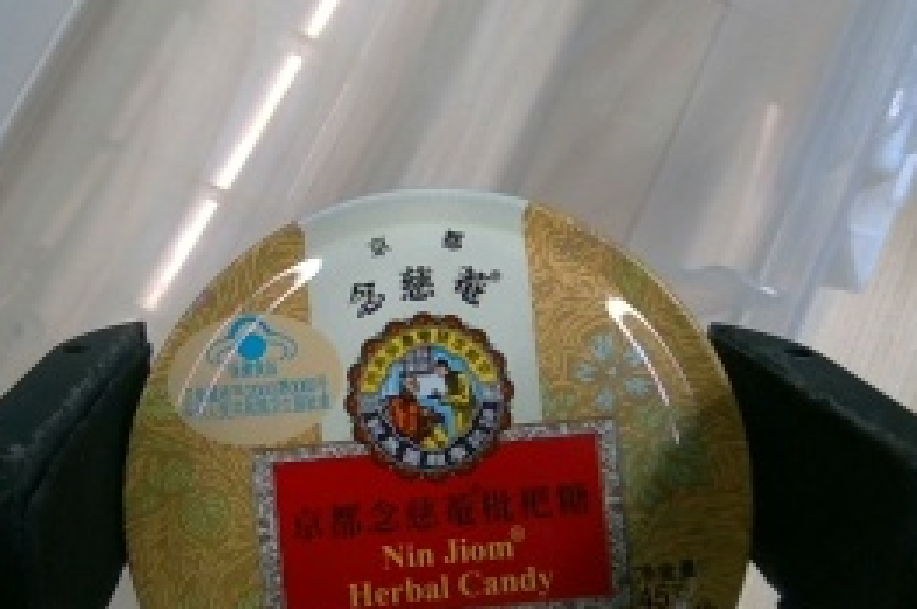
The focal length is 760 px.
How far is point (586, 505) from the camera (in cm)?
7.9
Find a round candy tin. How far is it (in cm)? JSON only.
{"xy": [435, 488], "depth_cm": 7.9}
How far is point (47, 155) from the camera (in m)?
0.227
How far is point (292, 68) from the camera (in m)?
0.232
